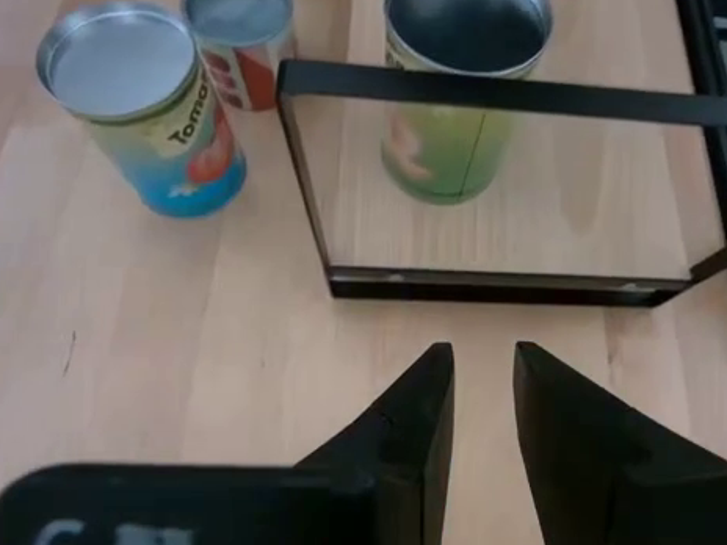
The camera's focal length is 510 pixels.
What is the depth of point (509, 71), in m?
0.19
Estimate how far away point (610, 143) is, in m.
0.31
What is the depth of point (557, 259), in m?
0.28
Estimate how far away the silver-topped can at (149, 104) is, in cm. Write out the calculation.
Real size ≈ 6.2 cm
Opposite edges: (101, 147), (198, 63)
Size in pixels = sqrt((198 - 101)^2 + (147 - 63)^2) = 128 px
Depth = focal length * real size / size in pixels = 510 * 6.2 / 128 = 24.7 cm
